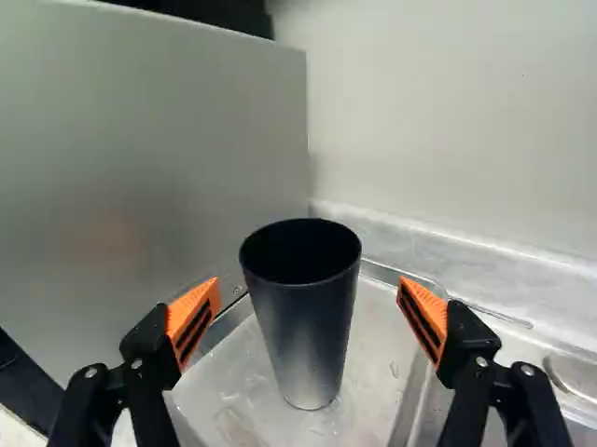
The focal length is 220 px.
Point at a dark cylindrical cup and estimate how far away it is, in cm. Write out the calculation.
Location: (299, 263)
Opposite edges: (281, 392), (305, 219)
Span in pixels = √((305 - 281)² + (392 - 219)²) = 175 px
Actual span ≈ 16.9 cm
Distance = focal length · actual span / span in pixels = 220 · 16.9 / 175 = 21.2 cm
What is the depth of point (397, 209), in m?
0.375
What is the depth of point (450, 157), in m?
0.305
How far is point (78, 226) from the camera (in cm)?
15.0
